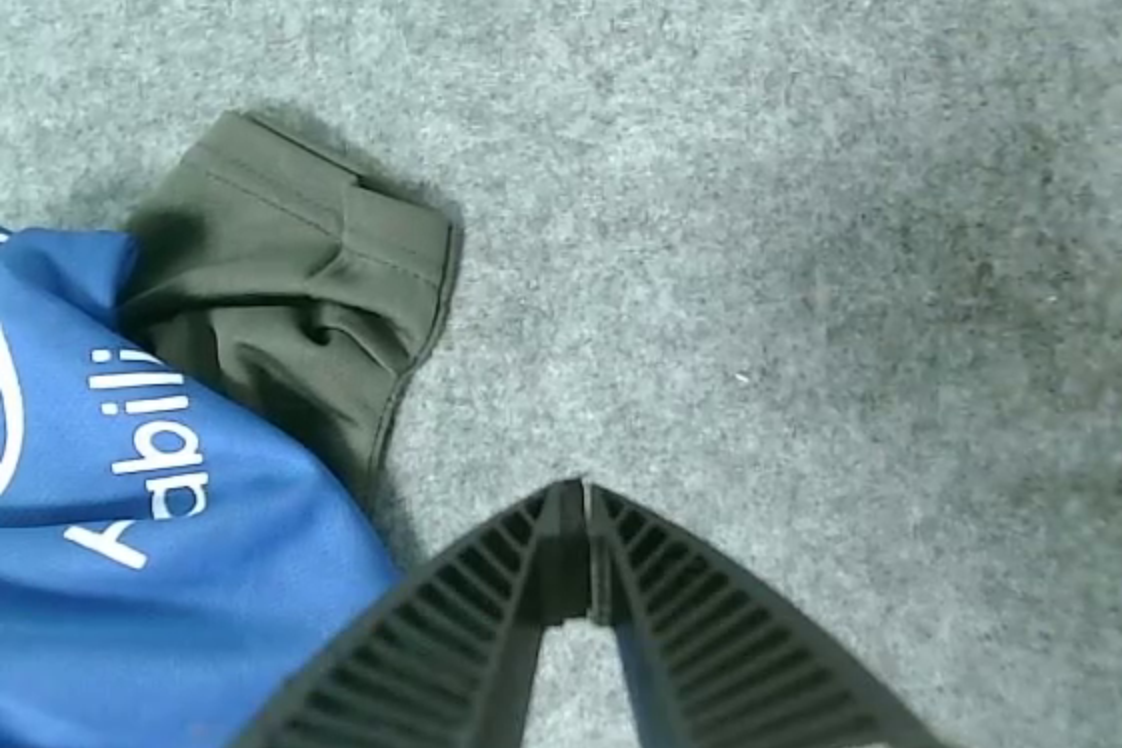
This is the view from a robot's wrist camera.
Is the dark grey-green cloth at (295, 287) small enough across to fit a 4 centimeters opening? Answer yes or no.
Answer:
No
How far is the dark grey-green cloth at (295, 287) from me, looking through this camera in cm?
Answer:
22.0 centimeters
